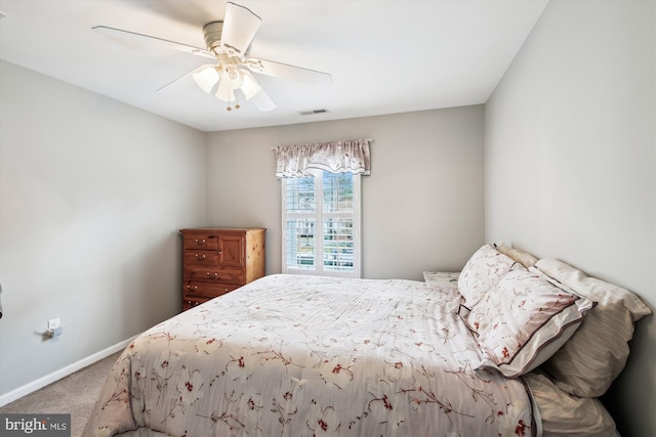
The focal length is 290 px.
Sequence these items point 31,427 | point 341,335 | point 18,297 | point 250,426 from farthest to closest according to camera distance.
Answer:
1. point 18,297
2. point 31,427
3. point 341,335
4. point 250,426

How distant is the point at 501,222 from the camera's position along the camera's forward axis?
2.52 metres

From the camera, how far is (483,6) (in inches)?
63.3

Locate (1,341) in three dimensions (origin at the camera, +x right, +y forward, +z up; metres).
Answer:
(-2.35, 2.10, -0.88)

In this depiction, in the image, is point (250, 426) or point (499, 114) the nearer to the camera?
point (250, 426)

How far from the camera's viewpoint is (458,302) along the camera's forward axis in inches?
74.7

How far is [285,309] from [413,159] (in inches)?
89.3

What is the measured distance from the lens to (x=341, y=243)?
3.56 metres

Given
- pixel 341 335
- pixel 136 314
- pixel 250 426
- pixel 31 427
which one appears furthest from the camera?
pixel 136 314

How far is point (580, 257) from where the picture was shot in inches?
51.7

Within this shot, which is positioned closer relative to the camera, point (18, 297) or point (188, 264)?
point (18, 297)

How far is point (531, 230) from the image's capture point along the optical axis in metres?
1.88

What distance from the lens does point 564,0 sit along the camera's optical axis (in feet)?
4.62

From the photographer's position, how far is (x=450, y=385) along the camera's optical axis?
109cm

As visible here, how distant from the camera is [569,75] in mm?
1376

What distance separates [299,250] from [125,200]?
77.2 inches

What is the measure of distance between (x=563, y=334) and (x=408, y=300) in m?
1.04

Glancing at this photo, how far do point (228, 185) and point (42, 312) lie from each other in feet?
7.38

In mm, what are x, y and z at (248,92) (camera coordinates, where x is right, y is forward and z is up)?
(-562, 2064, 891)

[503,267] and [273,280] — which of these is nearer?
[503,267]

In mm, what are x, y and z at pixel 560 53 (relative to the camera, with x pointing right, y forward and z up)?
(1161, 1461, 826)

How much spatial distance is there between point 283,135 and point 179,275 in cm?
222

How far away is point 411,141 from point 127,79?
277 centimetres
